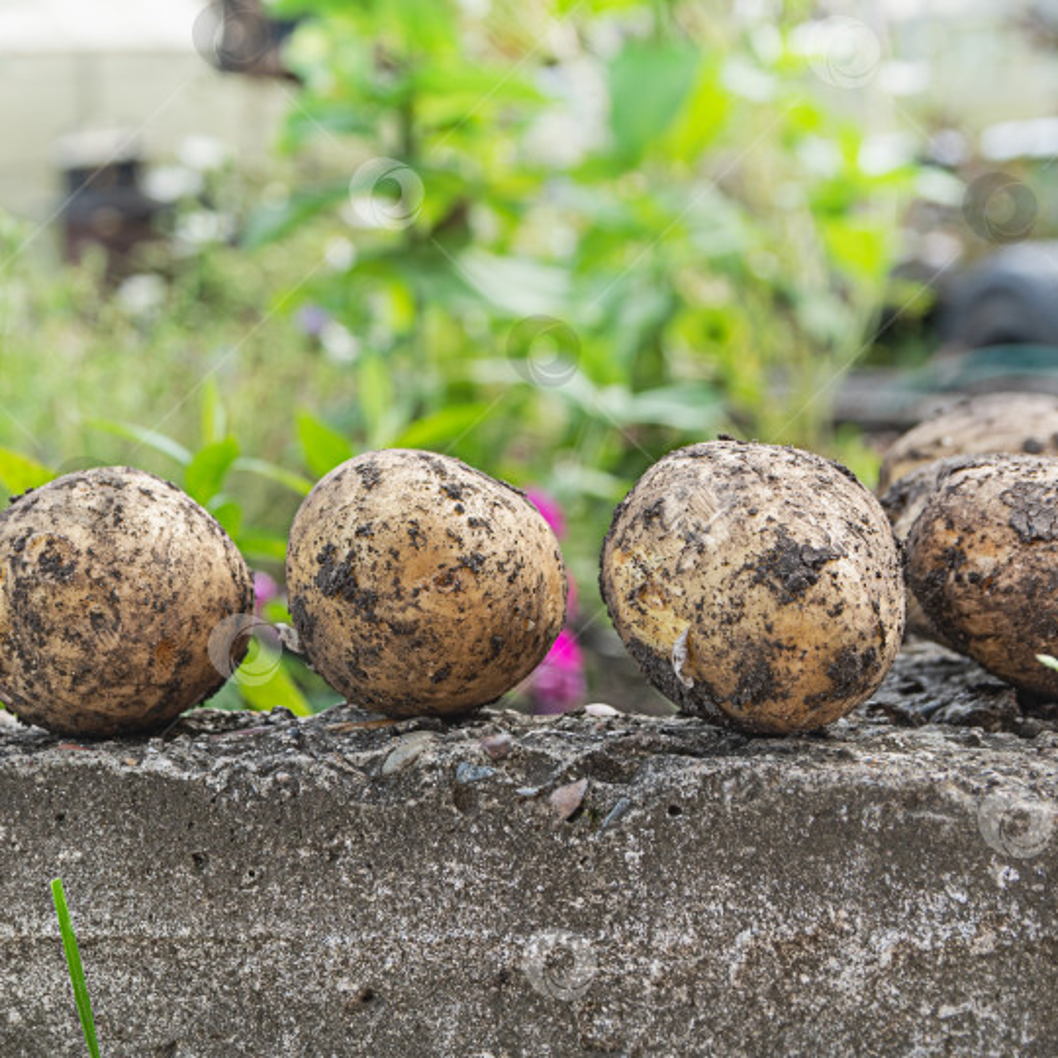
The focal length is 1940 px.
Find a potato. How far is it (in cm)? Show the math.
Pixel: (757, 584)
Edges: (627, 494), (882, 678)
Size in pixels = √((882 − 627)² + (678 − 494)²) = 314 px
Actual size ≈ 8.0 cm
Distance from the camera = focal length × actual size ÷ size in pixels = 1940 × 8.0 ÷ 314 = 49.4 cm
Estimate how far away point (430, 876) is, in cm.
49.4
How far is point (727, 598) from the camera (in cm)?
48.5
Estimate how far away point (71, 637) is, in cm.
50.6
